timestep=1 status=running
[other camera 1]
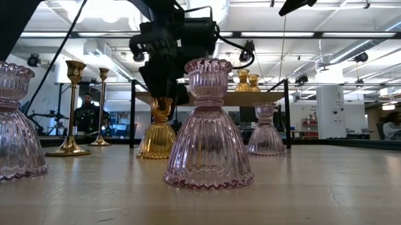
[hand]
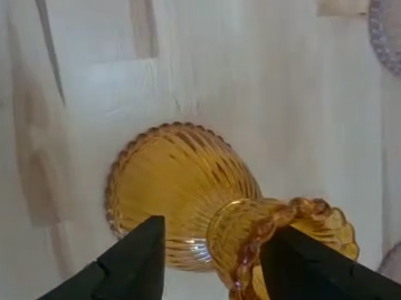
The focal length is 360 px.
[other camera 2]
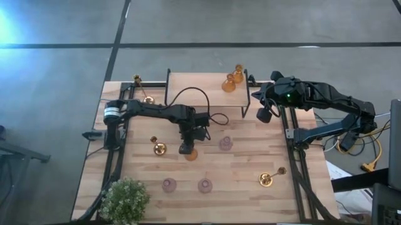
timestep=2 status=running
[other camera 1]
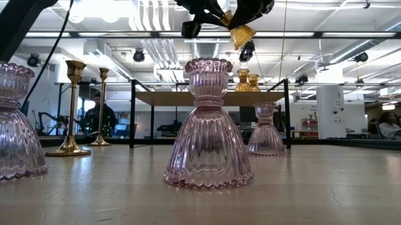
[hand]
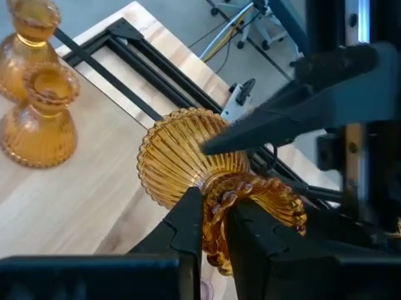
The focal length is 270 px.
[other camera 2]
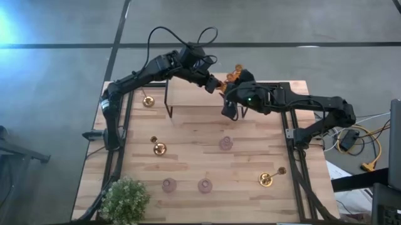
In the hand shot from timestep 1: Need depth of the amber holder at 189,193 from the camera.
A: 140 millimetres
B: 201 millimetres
A: 140 millimetres
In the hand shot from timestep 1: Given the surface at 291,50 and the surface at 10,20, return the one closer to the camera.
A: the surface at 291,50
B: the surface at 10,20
B: the surface at 10,20
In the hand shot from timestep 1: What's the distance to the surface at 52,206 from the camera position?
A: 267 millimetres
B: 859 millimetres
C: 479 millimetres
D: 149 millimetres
D: 149 millimetres
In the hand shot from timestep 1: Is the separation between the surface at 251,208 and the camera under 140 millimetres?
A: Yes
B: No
A: Yes
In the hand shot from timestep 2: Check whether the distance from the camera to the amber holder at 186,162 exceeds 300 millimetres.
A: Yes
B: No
B: No
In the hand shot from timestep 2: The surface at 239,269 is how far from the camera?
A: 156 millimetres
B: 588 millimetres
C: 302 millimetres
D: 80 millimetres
D: 80 millimetres
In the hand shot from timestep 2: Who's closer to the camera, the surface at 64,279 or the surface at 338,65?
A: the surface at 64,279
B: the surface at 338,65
A: the surface at 64,279
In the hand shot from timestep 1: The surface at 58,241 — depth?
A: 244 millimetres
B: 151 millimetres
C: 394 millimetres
B: 151 millimetres
